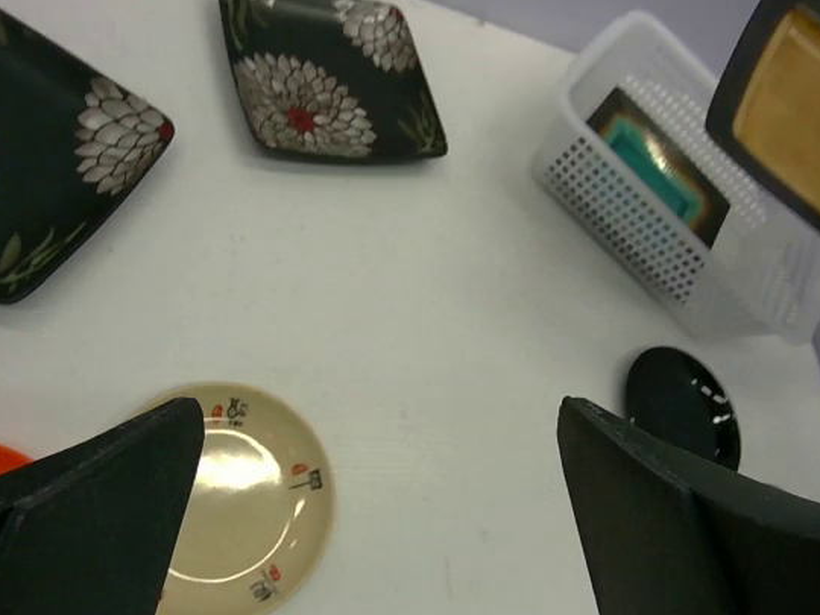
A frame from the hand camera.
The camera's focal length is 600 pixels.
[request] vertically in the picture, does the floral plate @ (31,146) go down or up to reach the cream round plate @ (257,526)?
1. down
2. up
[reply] 1. down
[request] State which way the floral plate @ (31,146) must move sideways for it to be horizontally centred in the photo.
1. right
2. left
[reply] 1. right
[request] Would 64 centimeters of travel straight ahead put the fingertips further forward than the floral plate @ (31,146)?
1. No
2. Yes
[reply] 2. Yes
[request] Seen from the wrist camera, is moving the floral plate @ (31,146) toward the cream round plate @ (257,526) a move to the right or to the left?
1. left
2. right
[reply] 2. right
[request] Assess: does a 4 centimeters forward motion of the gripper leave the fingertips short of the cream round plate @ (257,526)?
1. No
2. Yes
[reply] 2. Yes
